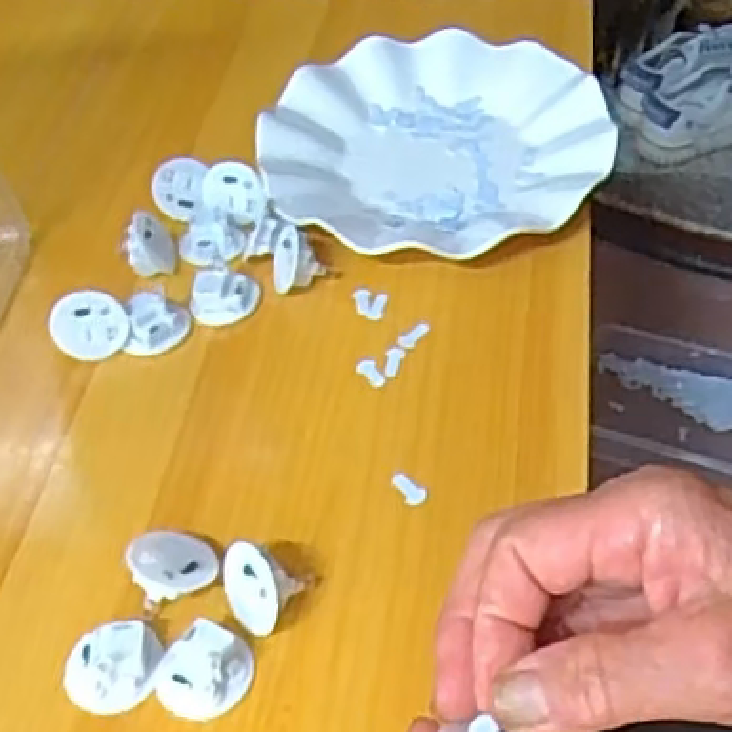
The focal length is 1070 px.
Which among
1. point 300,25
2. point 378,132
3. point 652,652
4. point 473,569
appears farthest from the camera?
point 300,25

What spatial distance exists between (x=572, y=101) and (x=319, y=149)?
0.143m

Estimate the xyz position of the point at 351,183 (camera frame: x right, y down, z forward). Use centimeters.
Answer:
(-0.7, -9.7, 56.7)

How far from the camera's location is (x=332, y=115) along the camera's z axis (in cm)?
60.0

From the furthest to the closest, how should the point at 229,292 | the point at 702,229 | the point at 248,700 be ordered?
the point at 702,229 → the point at 229,292 → the point at 248,700

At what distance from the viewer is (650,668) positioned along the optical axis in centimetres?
26.6

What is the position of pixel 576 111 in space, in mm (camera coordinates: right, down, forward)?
(116, -140, 575)

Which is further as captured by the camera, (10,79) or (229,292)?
(10,79)

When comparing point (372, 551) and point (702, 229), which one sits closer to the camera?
point (372, 551)

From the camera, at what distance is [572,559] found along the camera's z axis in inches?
11.29

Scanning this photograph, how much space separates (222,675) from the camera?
0.388m

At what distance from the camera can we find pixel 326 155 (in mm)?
579

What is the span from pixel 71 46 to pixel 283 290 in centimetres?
26.7

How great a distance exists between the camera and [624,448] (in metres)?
1.026

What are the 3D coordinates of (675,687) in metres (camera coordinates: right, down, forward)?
(0.076, 0.078, 0.263)

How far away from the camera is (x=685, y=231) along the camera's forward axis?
1.198 m

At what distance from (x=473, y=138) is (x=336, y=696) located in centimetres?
31.8

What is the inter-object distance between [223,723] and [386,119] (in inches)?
13.69

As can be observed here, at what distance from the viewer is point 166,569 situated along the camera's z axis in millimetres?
404

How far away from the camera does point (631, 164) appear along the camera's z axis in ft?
4.073

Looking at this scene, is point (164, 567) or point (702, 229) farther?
point (702, 229)

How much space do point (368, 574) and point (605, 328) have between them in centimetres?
75.6

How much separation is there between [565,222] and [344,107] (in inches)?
6.51
